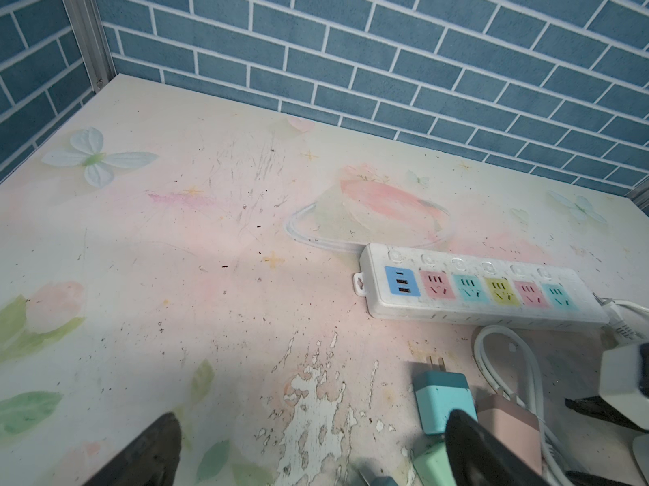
the white power strip at (479, 290) camera range (cm):
31.3
the surface at (99, 244) camera range (cm):
26.4
the surface at (534, 228) camera range (cm):
49.7
the surface at (80, 291) camera range (cm):
23.0
the surface at (290, 154) camera range (cm):
44.9
